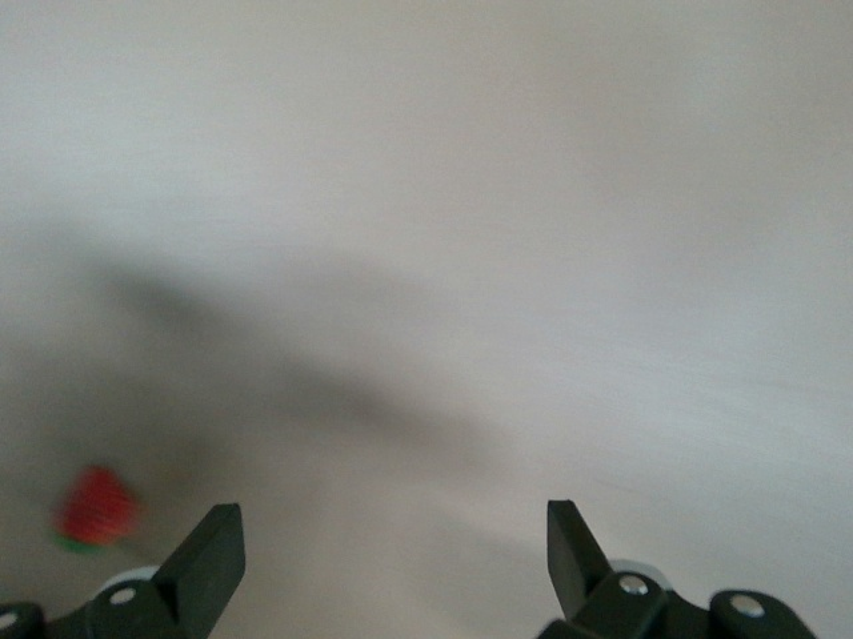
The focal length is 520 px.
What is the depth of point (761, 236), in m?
0.239
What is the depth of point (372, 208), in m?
0.250
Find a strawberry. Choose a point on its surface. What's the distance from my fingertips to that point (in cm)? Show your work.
Where the fingertips would meet: pixel (395, 509), depth: about 16.4 cm
Strawberry: pixel (96, 510), depth: about 25.7 cm
Ahead = object depth - fingertip depth = 25.7 - 16.4 = 9.3 cm
Right of the fingertips: about -15.7 cm
Down from the fingertips: about 3.5 cm
Total distance = sqrt(ahead^2 + right^2 + down^2) = sqrt(9.3^2 + (-15.7)^2 + 3.5^2) = 18.6 cm
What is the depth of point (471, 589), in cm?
24.6
